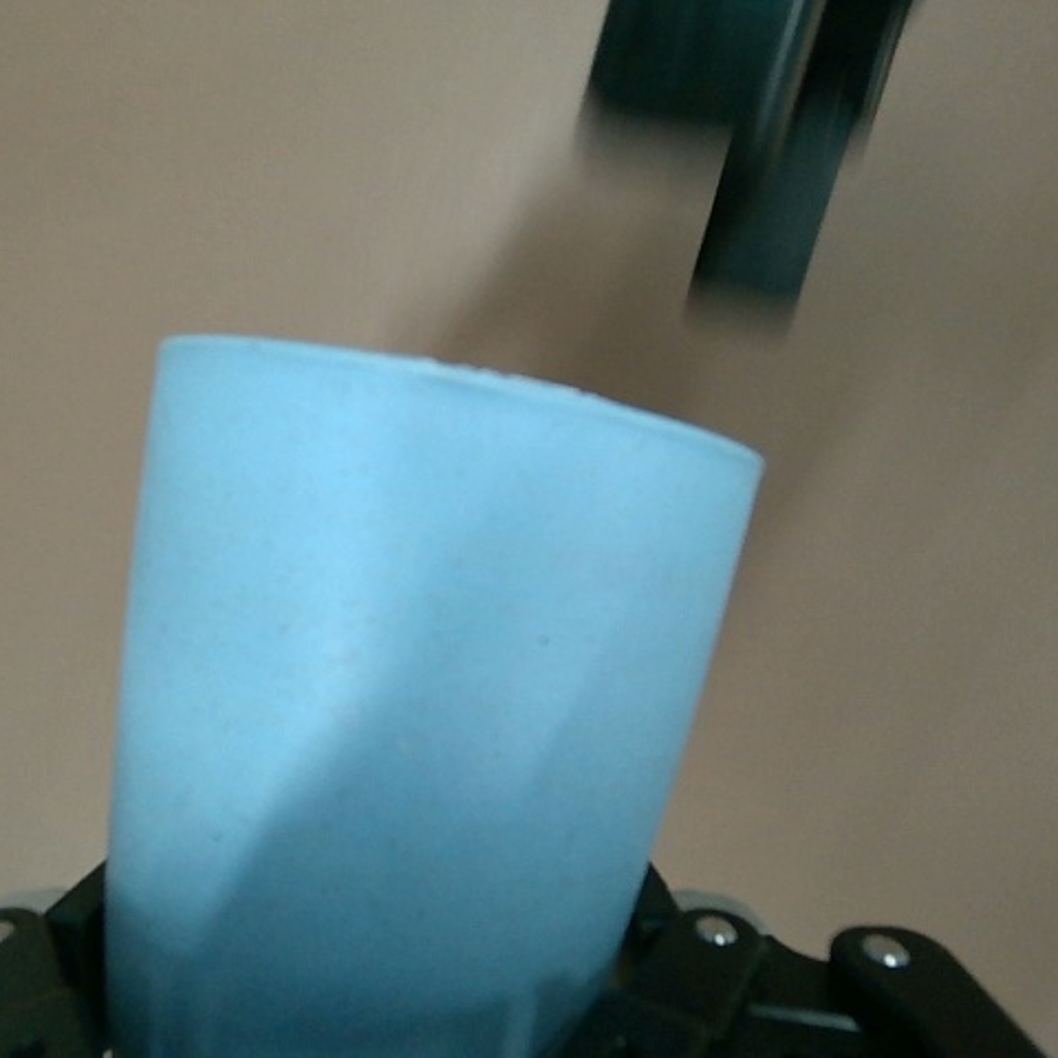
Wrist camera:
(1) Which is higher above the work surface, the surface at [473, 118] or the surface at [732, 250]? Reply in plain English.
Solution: The surface at [732, 250] is higher.
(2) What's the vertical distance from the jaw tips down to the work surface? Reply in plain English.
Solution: The drop is 29.2cm.
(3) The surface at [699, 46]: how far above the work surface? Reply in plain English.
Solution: Its height is 24.9cm.
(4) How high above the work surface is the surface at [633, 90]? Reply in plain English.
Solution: It's 24.1cm up.
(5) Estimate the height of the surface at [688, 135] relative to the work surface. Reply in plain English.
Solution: It's 24.0cm up.
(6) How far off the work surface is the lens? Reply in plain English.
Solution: It's 45.9cm up.
